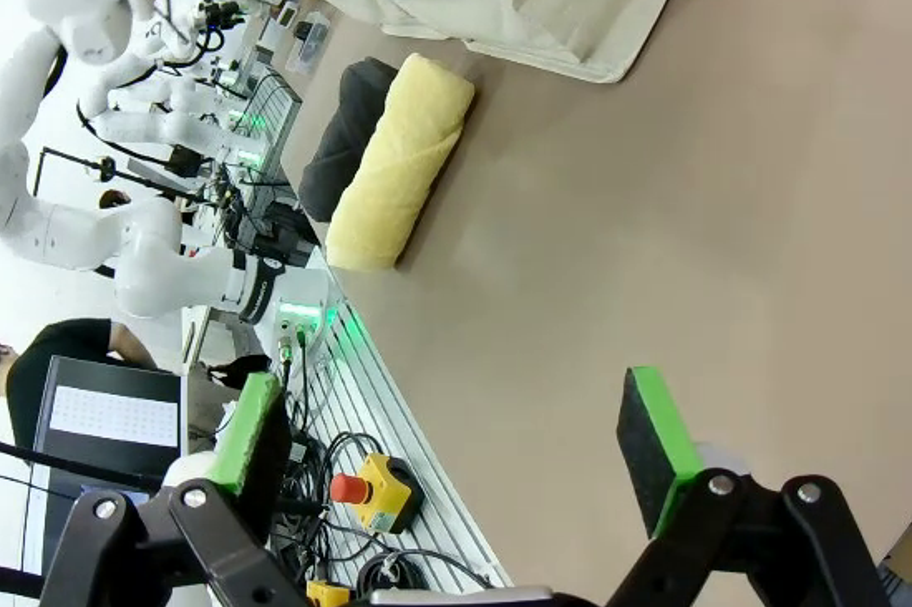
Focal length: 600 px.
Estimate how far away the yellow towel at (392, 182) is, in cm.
58.1
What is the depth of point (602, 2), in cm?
39.5
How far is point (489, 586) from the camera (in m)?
0.546
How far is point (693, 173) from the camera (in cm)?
34.1
